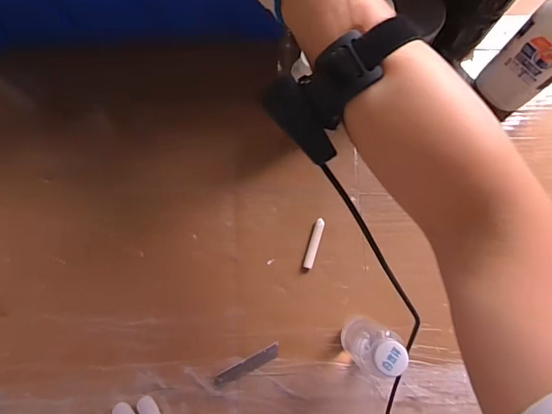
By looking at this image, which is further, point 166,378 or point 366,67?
point 166,378

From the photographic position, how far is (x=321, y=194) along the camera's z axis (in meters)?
0.59

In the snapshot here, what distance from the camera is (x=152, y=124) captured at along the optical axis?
60.7 cm

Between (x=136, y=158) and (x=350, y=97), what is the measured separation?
1.439ft

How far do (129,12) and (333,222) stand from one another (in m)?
0.40

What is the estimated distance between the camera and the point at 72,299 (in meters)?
0.59

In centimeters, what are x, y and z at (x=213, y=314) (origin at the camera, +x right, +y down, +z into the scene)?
(-8.6, 15.0, 57.0)

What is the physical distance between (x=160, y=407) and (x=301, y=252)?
0.28 m

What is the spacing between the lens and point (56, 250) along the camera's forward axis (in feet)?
1.97

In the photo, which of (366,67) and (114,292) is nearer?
(366,67)

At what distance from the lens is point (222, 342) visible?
1.848 feet

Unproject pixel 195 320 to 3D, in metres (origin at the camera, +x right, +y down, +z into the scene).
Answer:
(-0.112, 0.158, 0.569)

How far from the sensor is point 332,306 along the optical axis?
1.887ft

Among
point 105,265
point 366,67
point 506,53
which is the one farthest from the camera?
point 105,265

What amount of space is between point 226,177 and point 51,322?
1.067 feet

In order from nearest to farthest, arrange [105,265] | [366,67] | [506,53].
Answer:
1. [366,67]
2. [506,53]
3. [105,265]

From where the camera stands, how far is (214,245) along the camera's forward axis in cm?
59.3

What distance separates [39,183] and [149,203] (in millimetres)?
176

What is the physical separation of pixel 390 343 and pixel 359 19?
28.3 cm

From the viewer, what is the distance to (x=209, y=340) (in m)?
0.56

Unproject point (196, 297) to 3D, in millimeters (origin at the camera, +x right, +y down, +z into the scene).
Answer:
(-111, 127, 576)

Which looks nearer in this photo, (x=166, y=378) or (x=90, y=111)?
(x=166, y=378)

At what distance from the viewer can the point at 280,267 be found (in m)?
0.58
